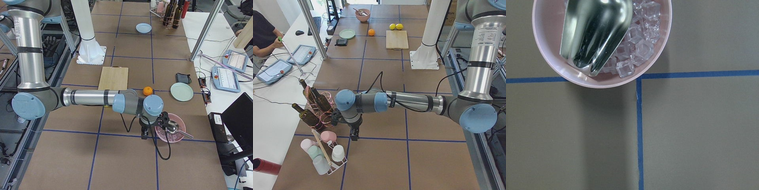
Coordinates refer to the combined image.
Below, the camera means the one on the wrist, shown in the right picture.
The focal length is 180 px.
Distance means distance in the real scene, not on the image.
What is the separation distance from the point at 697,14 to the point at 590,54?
209 millimetres

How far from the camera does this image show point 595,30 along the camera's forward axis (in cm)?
27.4

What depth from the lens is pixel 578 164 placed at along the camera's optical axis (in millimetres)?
372

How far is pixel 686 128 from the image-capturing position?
0.348 meters

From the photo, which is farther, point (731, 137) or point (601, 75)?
point (731, 137)

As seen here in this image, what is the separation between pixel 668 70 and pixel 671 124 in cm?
10.4

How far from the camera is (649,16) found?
0.294 m

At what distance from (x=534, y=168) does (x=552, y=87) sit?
0.575 ft

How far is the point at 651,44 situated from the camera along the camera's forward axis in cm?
29.6

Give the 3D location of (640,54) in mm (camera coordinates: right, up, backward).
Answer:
(13, 67, -301)

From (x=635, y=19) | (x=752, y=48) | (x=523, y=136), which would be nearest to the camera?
(x=635, y=19)

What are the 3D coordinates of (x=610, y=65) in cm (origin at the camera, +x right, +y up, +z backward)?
(-3.8, 4.8, -30.5)

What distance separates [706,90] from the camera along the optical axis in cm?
34.1

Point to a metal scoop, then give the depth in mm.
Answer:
(591, 33), 276 mm

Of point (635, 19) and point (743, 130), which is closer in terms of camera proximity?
point (635, 19)

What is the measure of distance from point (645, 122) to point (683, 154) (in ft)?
0.309

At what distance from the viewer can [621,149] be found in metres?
0.362

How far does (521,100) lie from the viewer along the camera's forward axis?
378mm
